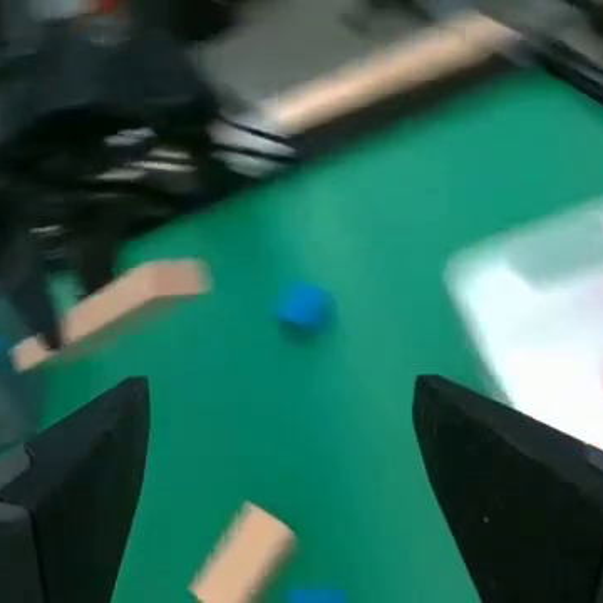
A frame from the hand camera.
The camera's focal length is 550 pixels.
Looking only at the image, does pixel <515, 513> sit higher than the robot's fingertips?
No.

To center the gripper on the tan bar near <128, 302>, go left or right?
For the tan bar near <128, 302>, it's left.

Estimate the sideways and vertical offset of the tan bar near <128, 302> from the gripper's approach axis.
Shift 5.8 cm to the left and 3.5 cm down.

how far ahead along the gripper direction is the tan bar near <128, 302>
It's 14.8 cm.

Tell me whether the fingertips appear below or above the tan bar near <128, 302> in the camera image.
In the camera image, the fingertips are below the tan bar near <128, 302>.

